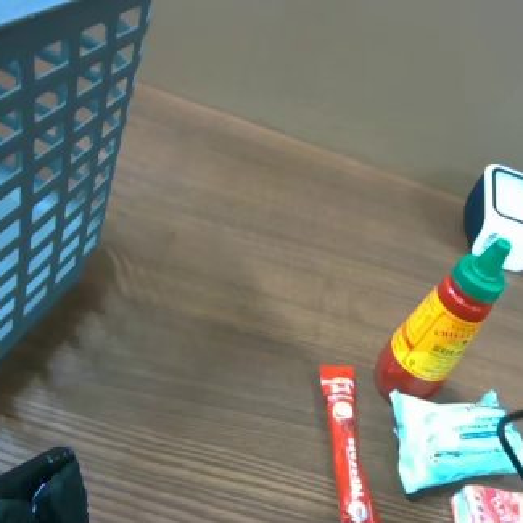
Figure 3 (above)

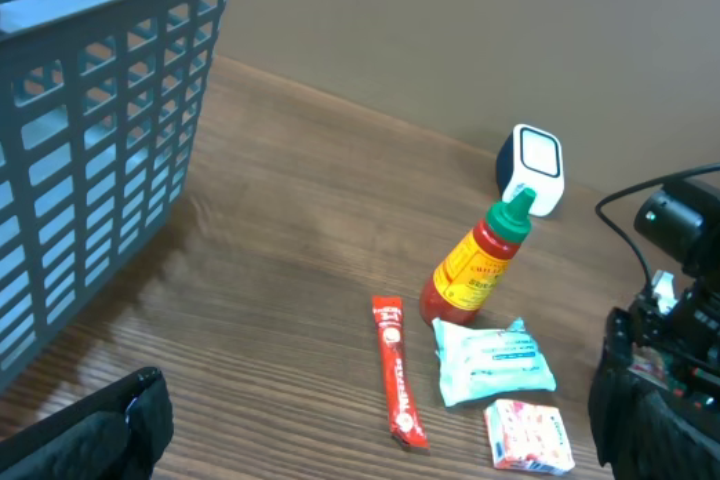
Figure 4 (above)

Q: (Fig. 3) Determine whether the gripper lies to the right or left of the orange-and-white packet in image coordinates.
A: left
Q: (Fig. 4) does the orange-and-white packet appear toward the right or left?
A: right
